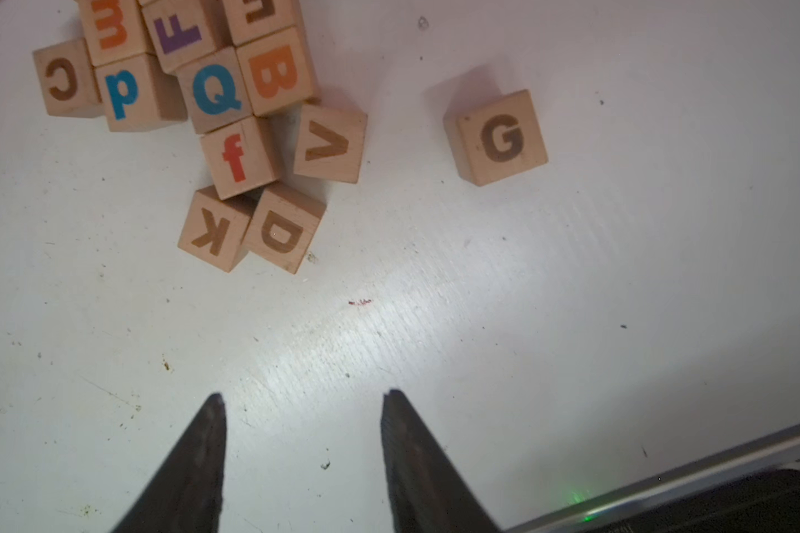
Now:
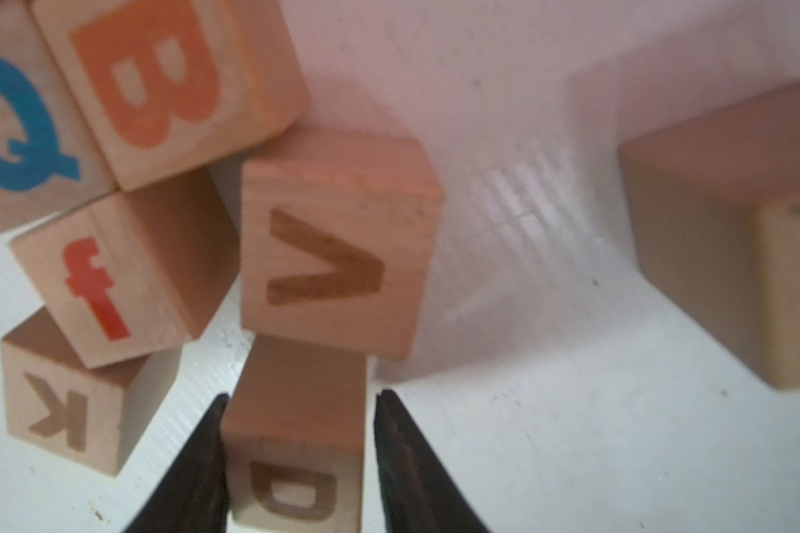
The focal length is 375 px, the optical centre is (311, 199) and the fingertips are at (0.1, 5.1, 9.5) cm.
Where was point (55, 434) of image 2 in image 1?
[205, 245]
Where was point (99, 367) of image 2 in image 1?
[228, 198]
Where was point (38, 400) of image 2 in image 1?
[204, 224]
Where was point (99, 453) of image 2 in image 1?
[225, 256]
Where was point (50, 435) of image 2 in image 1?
[202, 245]
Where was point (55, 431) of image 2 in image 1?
[206, 243]
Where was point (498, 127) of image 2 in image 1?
[397, 110]
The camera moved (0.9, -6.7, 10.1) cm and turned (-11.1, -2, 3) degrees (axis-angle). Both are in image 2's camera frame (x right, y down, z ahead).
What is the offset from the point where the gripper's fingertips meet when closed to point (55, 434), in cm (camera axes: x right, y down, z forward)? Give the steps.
Same point in image 1: (205, 245)
Lens distortion: small
With the camera's turn undone = (205, 245) rotated by (11.1, 2, -3) degrees = (220, 177)
Disparity in y = 177 − 434 = -257 px
Pixels from centre = 177 − 199 = -22 px
Depth = (focal length × move down − pixels from centre × move ahead) / disparity = (375 × (-6.7) − (-22) × 10.1) / (-257) = (-2512.5 − (-222.2)) / (-257) = -2290.3 / (-257) = 8.9 cm
Right of the camera ≈ -6.1 cm
Down from the camera ≈ 5.2 cm
From the fingertips = (right, down, depth) − fingertips = (-6.1, 5.2, 8.9) − (0.1, 5.1, 9.5) = (-6.2, 0.1, -0.6) cm
Is that point where the fingertips would close? no
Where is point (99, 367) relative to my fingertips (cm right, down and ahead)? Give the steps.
Same point in image 1: (228, 198)
Lens distortion: small
With the camera's turn undone = (228, 198) rotated by (11.1, 2, -3) degrees = (238, 129)
Disparity in y = 129 − 367 = -238 px
Pixels from centre = 129 − 199 = -70 px
Depth = (focal length × move down − pixels from centre × move ahead) / disparity = (375 × (-6.7) − (-70) × 10.1) / (-238) = (-2512.5 − (-707)) / (-238) = -1805.5 / (-238) = 7.6 cm
Right of the camera ≈ -4.3 cm
Down from the camera ≈ 3.2 cm
From the fingertips = (right, down, depth) − fingertips = (-4.3, 3.2, 7.6) − (0.1, 5.1, 9.5) = (-4.4, -1.9, -1.9) cm
Is that point where the fingertips would close? no
